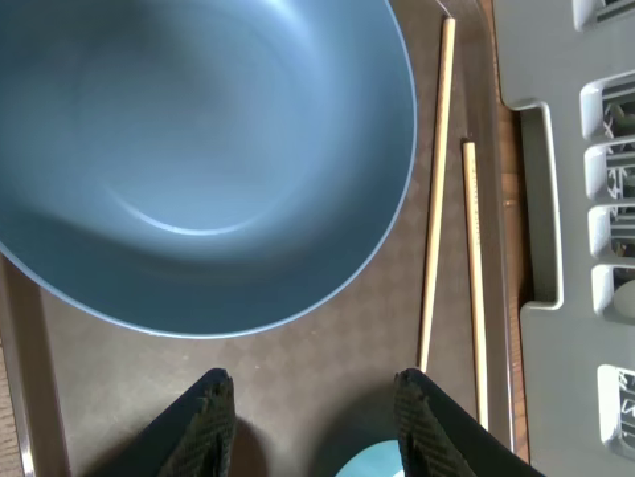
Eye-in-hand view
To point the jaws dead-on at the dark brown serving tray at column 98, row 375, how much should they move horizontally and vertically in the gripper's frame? The gripper should go 10.1 cm to the left and 7.6 cm down.
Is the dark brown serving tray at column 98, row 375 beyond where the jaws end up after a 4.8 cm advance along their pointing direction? Yep
